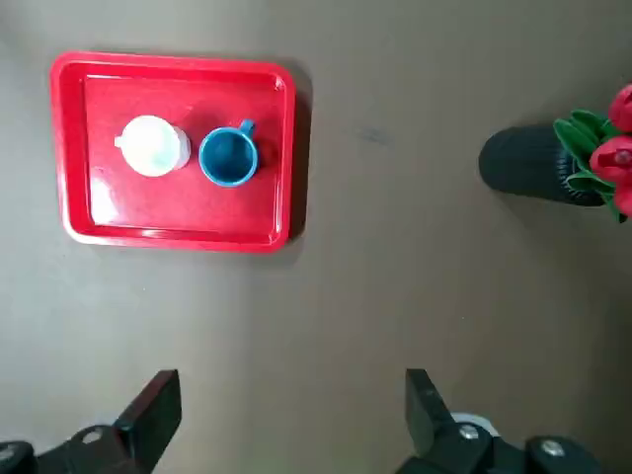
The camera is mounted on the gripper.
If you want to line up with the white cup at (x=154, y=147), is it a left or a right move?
From what I can see, left.
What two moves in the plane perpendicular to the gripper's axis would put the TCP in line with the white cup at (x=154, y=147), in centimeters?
Shift 21.1 cm to the left and 13.4 cm up.
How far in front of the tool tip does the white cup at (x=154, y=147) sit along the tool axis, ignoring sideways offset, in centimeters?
Roughly 37.1 cm ahead of the tips.
